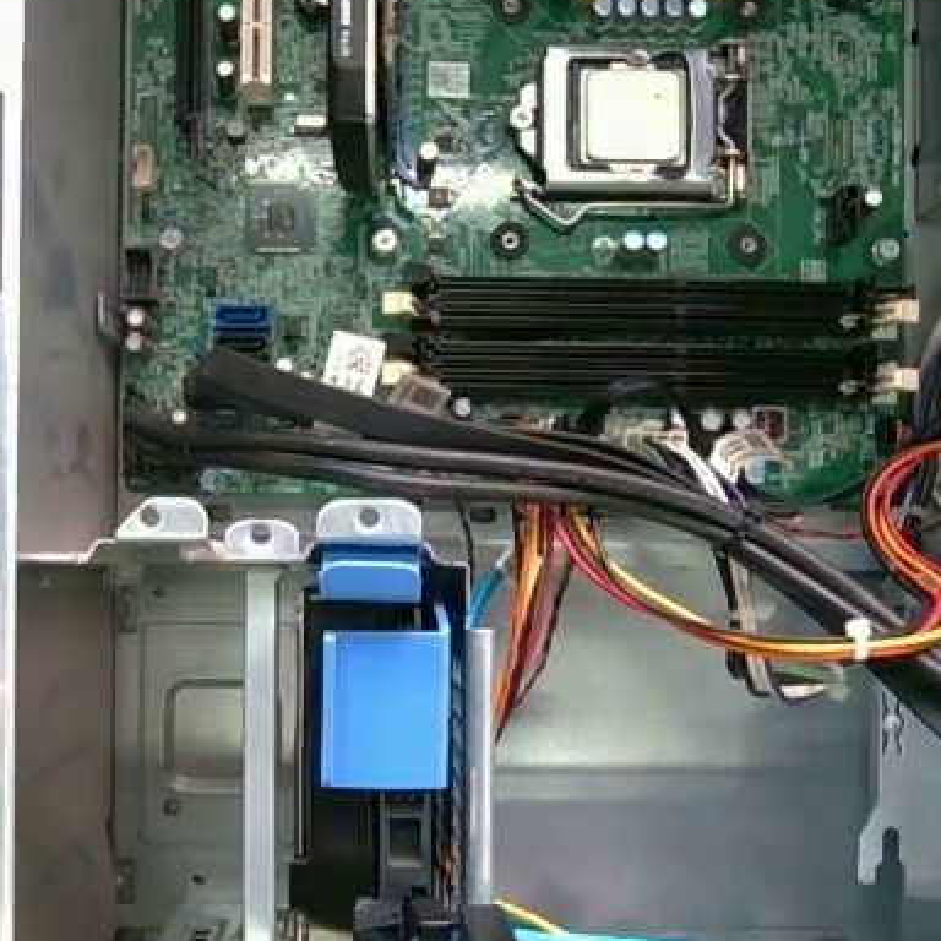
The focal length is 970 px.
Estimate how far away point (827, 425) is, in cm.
30.2
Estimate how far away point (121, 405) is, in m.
0.300
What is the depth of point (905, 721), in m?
0.259
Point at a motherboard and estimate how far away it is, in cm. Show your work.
Location: (466, 189)
Edge pixels: (129, 214), (903, 230)
Span in pixels = sqrt((903 - 129)**2 + (230 - 214)**2) = 774 px
True span ~ 24.3 cm
Depth = focal length * true span / span in pixels = 970 * 24.3 / 774 = 30.5 cm
